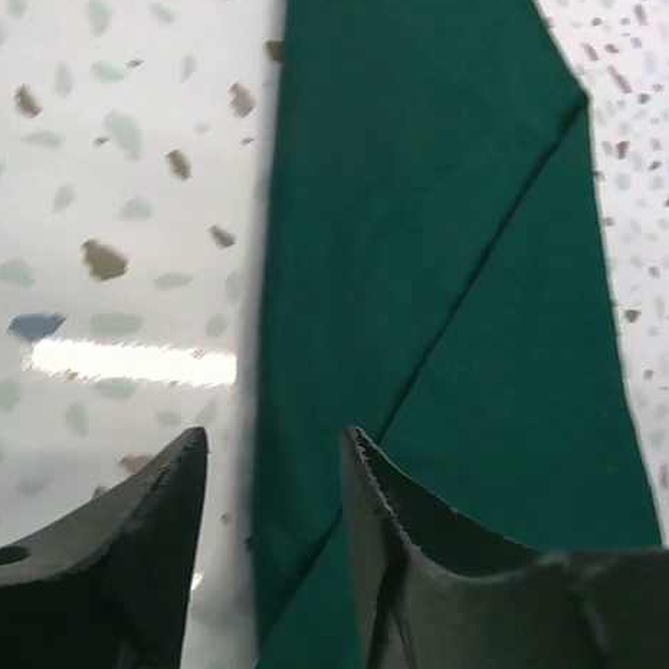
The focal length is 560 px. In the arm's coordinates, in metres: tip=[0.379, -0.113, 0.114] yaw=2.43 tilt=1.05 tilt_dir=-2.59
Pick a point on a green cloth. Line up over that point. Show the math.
Green cloth: at (438, 315)
Going straight down, the gripper lands at: (168, 427)
Error right in the image ≈ 0.149 m
Error up in the image ≈ 0.061 m
Image right, in the arm's axes = (cos(yaw), sin(yaw)) = (cos(2.43), sin(2.43)) = (-0.757, 0.653)
Image up, in the arm's axes = (-sin(yaw), cos(yaw)) = (-0.653, -0.757)
Move = error right × image right + error up × image up = 0.149 × (-0.757, 0.653) + 0.061 × (-0.653, -0.757) = (-0.153, 0.051) m
New position = tip + move = (0.379, -0.113) + (-0.153, 0.051) = (0.226, -0.062) m
Length of the move = √((-0.153)² + 0.051²) = 0.161 m
Lined up to begin with (within 0.02 m)? 0.161 ≥ 0.02, so no
